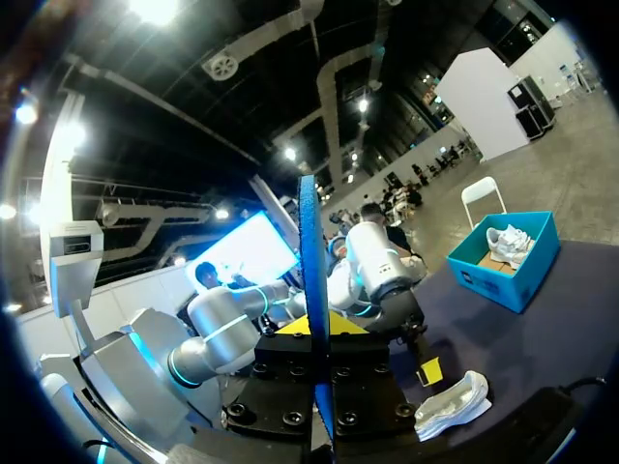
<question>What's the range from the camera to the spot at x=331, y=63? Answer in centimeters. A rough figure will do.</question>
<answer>Around 401 centimeters</answer>
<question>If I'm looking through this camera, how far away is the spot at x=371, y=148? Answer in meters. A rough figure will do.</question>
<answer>Around 7.28 meters</answer>
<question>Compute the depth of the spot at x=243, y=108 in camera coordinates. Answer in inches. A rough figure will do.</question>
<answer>Around 160 inches</answer>
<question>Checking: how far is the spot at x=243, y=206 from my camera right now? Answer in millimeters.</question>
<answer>Around 7033 millimeters</answer>
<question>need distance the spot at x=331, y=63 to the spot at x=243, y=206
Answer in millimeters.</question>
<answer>Around 5642 millimeters</answer>
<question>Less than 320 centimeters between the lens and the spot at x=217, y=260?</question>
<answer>Yes</answer>
